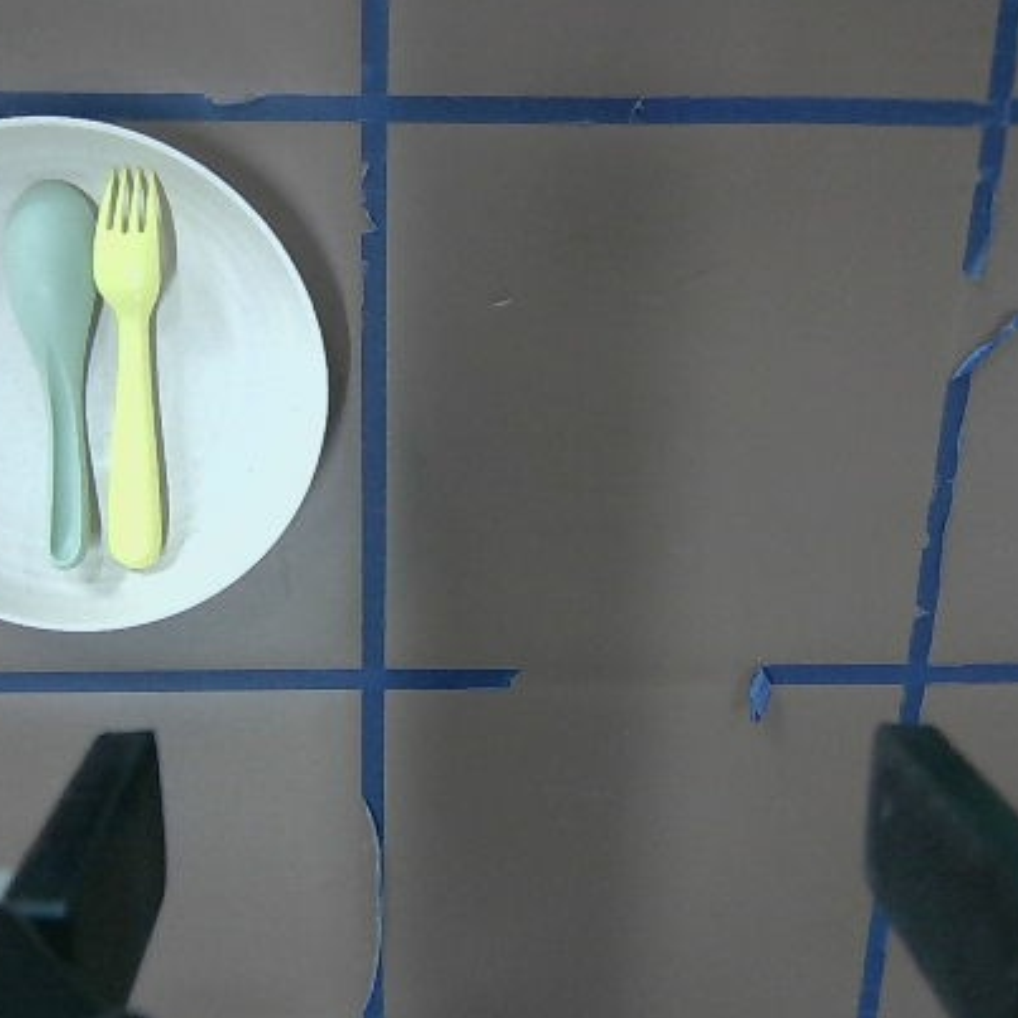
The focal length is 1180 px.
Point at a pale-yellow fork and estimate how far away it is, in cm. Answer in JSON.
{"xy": [132, 372], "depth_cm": 46.0}
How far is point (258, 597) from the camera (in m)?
0.51
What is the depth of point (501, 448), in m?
0.49
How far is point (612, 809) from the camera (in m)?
0.54
